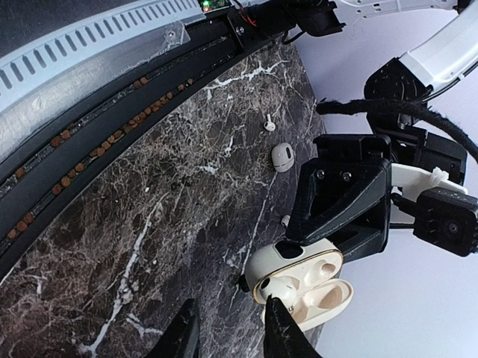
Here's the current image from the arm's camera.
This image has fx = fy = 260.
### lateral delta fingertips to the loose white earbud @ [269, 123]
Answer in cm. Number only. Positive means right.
5.8

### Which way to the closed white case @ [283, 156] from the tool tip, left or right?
right

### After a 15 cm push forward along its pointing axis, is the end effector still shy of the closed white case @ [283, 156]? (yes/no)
yes

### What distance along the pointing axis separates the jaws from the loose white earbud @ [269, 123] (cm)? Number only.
33.7

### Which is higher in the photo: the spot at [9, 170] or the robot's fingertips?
the spot at [9, 170]

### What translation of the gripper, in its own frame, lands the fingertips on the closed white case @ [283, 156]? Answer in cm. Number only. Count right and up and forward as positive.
(8.1, -5.4, 31.8)

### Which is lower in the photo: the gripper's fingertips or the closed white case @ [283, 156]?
the gripper's fingertips

